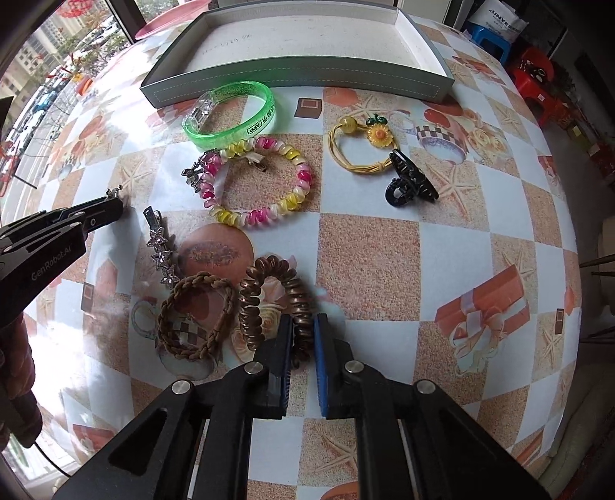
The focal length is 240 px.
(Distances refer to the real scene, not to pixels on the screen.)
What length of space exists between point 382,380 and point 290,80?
0.708ft

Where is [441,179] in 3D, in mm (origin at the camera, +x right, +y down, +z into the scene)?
(104, -62, 145)

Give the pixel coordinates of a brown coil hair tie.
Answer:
[275,300]

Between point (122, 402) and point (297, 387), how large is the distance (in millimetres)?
148

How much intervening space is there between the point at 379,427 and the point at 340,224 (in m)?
0.115

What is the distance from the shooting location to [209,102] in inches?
6.21

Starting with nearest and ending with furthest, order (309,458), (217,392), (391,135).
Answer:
(217,392) → (309,458) → (391,135)

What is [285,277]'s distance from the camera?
130mm

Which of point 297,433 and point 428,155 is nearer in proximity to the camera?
point 297,433

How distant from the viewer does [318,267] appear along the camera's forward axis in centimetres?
13.8

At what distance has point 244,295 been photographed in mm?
121

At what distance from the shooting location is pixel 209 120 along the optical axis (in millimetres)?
164

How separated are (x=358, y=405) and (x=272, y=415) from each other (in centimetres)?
2.7

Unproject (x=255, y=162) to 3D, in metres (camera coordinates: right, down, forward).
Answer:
(-0.030, -0.066, 0.143)

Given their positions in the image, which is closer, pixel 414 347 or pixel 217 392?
pixel 217 392

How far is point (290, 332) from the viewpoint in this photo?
0.361 feet

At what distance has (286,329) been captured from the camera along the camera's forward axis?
0.354 feet

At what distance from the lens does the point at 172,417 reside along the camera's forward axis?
48mm
